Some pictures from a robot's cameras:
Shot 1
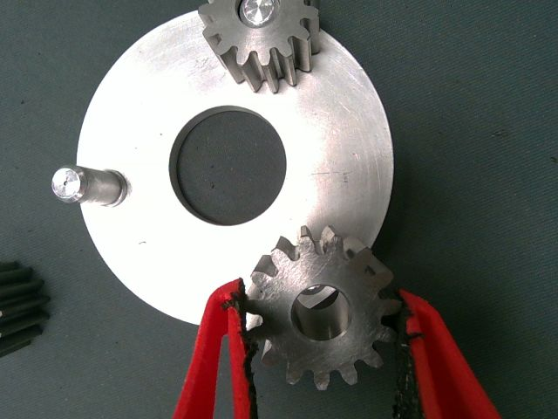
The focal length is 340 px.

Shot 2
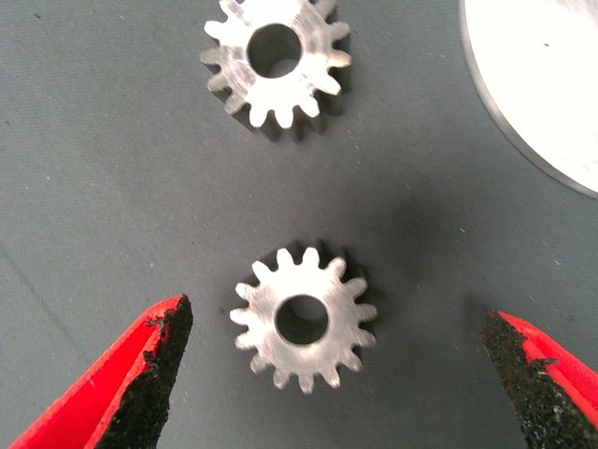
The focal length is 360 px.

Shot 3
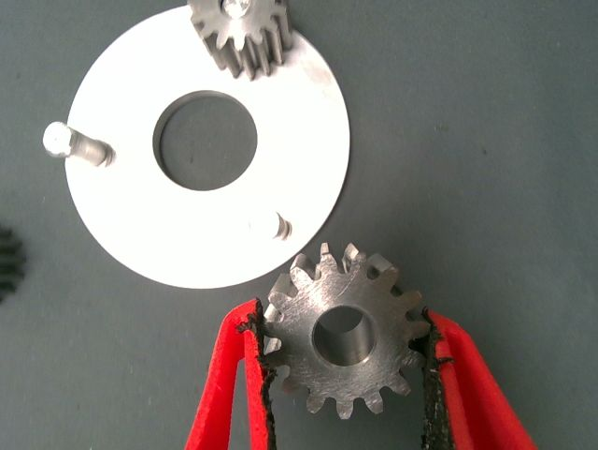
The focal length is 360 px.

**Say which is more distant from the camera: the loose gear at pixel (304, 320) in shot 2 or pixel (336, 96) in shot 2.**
the loose gear at pixel (304, 320) in shot 2

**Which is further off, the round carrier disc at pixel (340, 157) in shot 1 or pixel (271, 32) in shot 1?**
the round carrier disc at pixel (340, 157) in shot 1

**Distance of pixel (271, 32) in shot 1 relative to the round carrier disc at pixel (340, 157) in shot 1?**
2.0 inches

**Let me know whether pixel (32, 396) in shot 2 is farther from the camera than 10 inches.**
nope

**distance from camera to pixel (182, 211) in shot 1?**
5.5 inches

